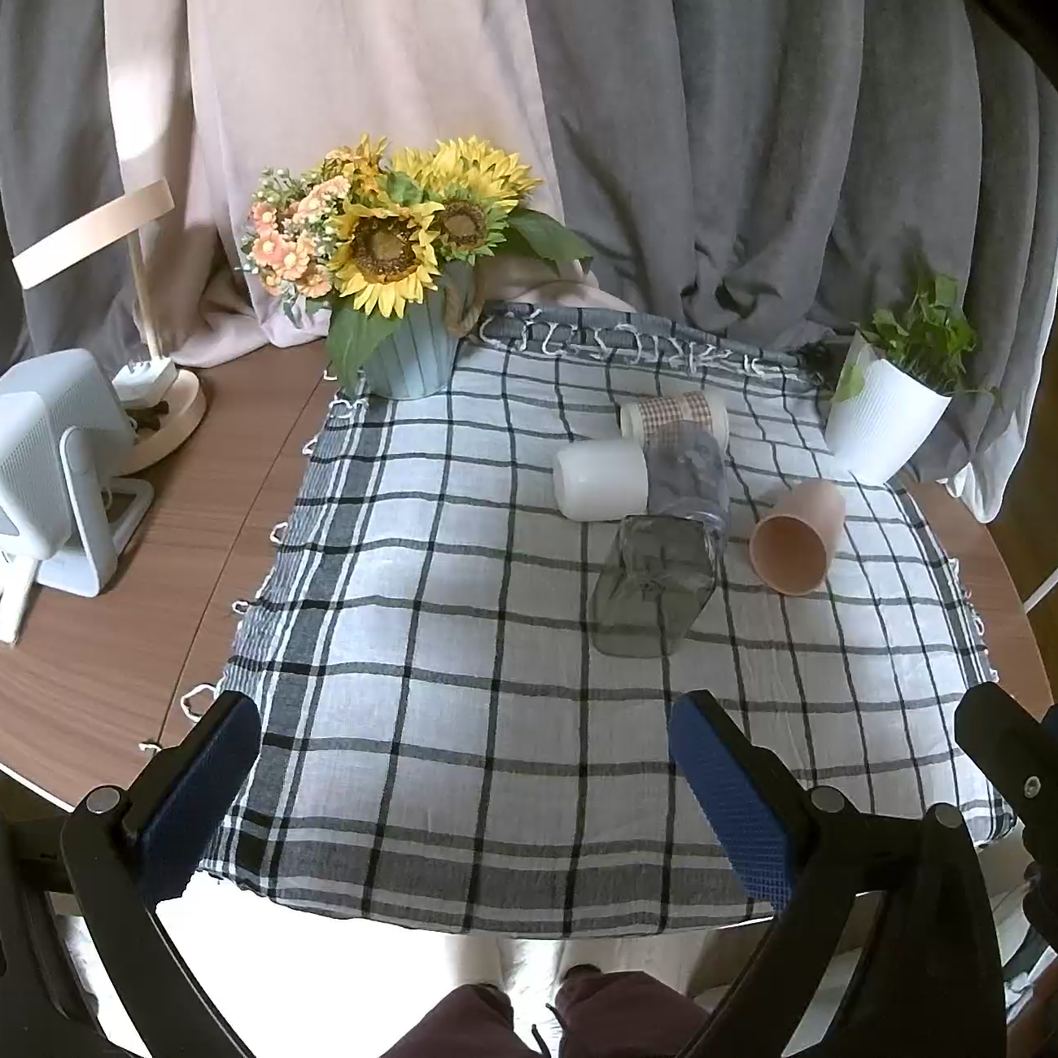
To drop the pink cup located at (793, 541) out of the shot soonest, which way should the camera pan, right or left?
Answer:
Left.
If this photo were flipped vertically, which side of the white cup located at (599, 479) would the pink cup located at (793, 541) appear on, right or left?
Answer:
Right.
